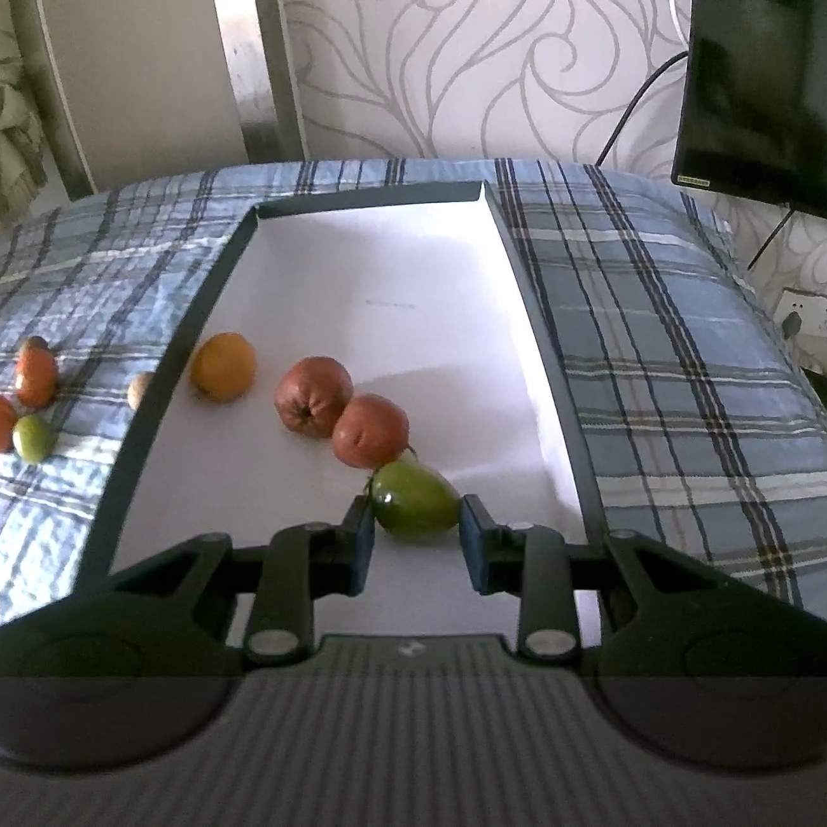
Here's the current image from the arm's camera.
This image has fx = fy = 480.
Starting at the smooth yellow-orange fruit at [223, 368] and applying the offset to the smaller at [369, 430] twice, on which side of the smaller at [369, 430] do you land, right or left?
A) left
B) right
=> B) right
If a person described the smaller at [369, 430] as being to the left of the smooth yellow-orange fruit at [223, 368] here, did they make an error?
A) no
B) yes
=> B) yes
